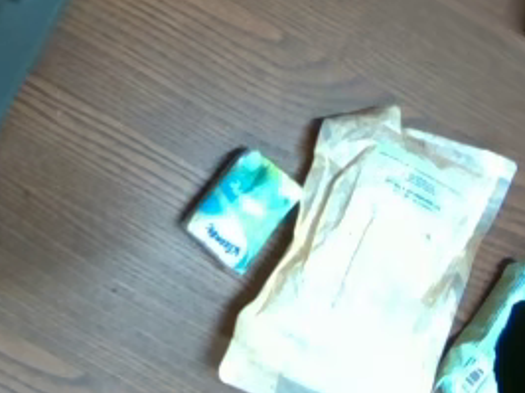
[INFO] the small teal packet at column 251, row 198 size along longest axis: 7.4 cm
